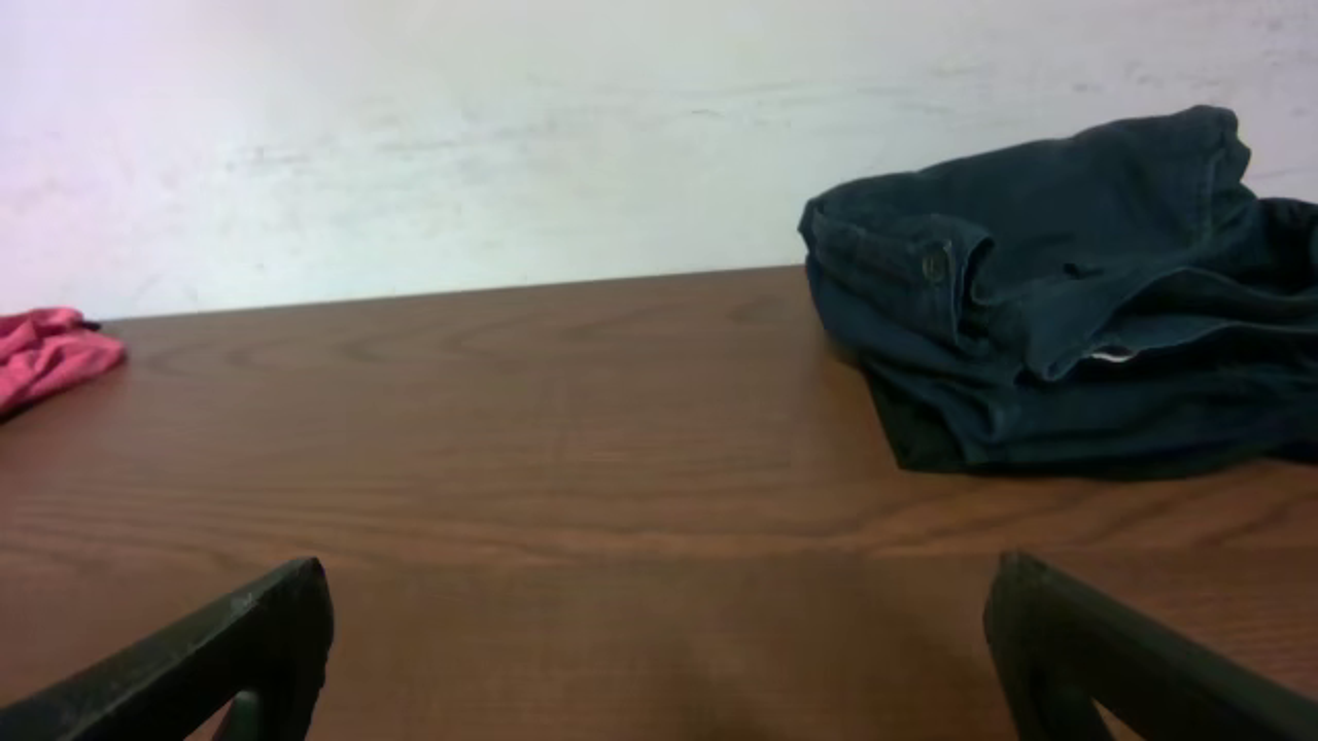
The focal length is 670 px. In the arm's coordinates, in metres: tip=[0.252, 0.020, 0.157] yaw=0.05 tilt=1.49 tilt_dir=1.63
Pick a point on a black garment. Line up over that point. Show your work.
Black garment: at (1063, 287)
Going straight down, the gripper lands: below the picture
Offset right in the picture ~ 0.176 m
Offset up in the picture ~ 0.211 m
Picture right, in the arm's axes = (cos(yaw), sin(yaw)) = (cos(0.05), sin(0.05)) = (0.999, 0.050)
Picture up, in the arm's axes = (-sin(yaw), cos(yaw)) = (-0.050, 0.999)
Move = offset right * picture right + offset up * picture up = 0.176 * (0.999, 0.050) + 0.211 * (-0.050, 0.999) = (0.165, 0.220) m
New position = tip + move = (0.252, 0.020) + (0.165, 0.220) = (0.417, 0.240) m
Length of the move = sqrt(0.165**2 + 0.220**2) = 0.275 m
Lined up to begin with (within 0.02 m)? 0.275 >= 0.02, so no
